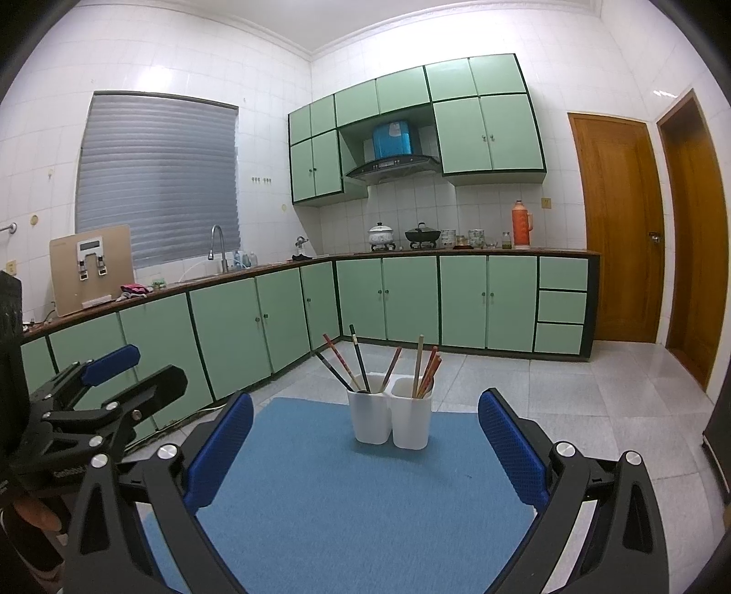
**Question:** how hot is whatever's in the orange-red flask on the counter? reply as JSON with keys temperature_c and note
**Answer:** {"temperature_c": null, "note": "can't tell the temperature from a photo"}

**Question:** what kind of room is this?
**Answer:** It's a tiled kitchen with green cabinets along the walls.

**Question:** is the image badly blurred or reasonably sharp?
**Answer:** reasonably sharp, slightly soft

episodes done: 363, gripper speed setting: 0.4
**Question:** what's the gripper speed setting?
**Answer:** 0.4

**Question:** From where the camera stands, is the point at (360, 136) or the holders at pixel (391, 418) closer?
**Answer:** the holders at pixel (391, 418)

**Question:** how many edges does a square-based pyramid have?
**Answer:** A square-based pyramid has 8 edges.

